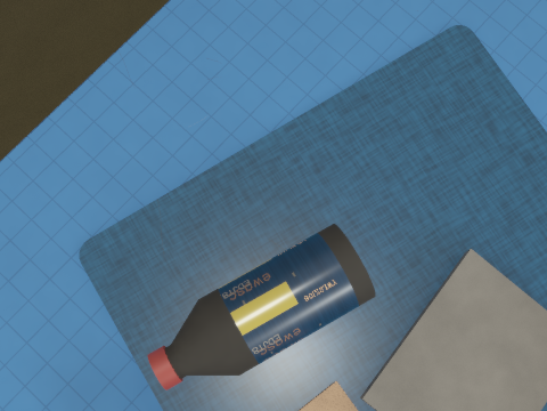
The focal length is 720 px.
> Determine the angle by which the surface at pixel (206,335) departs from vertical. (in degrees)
approx. 60°
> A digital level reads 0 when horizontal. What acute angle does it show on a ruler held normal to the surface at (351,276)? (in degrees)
approx. 67°
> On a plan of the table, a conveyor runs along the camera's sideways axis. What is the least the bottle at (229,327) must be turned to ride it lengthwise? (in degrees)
approx. 29°
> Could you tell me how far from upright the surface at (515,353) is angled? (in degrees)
approx. 79°
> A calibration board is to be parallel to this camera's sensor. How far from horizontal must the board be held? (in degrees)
approx. 13°
